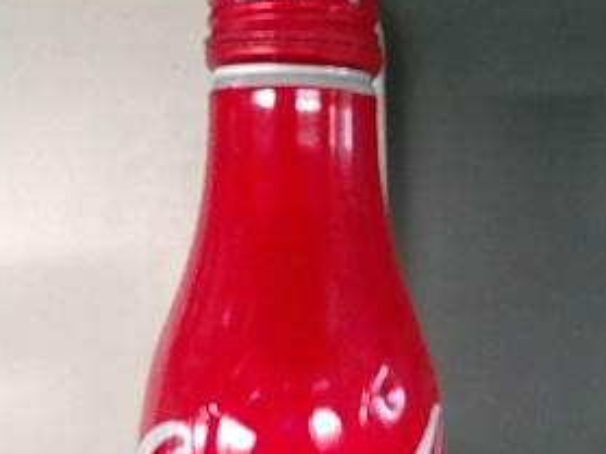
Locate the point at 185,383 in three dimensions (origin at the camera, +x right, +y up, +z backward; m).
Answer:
(-0.017, -0.023, -0.124)

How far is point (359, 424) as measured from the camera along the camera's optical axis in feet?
0.387

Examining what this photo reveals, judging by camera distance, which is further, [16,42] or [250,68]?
[16,42]

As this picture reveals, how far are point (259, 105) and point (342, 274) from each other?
28 mm

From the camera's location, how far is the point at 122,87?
0.878ft

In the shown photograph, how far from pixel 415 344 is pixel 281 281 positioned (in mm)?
25

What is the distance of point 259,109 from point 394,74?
0.143 meters

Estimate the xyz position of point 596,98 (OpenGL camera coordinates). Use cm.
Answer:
(9.0, 3.9, -25.5)

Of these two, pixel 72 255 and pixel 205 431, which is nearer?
pixel 205 431

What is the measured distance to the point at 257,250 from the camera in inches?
4.81

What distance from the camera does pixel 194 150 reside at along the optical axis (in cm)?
26.7

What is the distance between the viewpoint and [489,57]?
0.257 meters

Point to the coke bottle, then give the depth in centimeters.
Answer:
[287,418], 11.7 centimeters

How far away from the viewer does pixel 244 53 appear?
12.5 centimetres

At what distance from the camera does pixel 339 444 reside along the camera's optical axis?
0.383ft

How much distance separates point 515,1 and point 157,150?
0.391 feet

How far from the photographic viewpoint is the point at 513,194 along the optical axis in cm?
25.9

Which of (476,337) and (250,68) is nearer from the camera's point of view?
(250,68)
